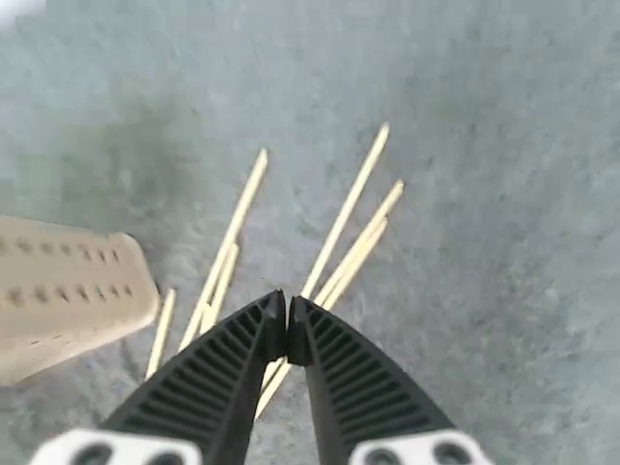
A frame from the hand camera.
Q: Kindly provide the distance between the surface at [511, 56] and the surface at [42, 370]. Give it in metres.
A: 0.401 m.
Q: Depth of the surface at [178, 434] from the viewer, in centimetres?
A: 8.0 cm.
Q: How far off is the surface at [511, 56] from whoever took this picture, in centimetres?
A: 29.7 cm.
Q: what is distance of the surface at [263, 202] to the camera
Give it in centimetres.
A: 31.7 cm.
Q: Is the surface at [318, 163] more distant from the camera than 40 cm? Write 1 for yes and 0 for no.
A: 0
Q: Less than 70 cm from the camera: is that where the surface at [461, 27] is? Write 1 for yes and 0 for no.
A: 1
